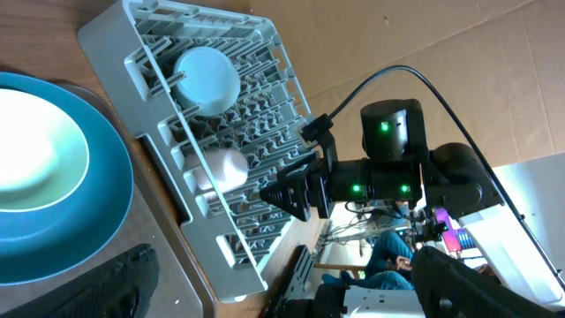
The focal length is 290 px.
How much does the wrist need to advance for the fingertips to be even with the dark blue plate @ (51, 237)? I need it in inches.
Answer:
6.5
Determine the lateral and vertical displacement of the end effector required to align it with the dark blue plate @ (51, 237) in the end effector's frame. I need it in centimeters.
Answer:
left: 25.1; down: 13.8
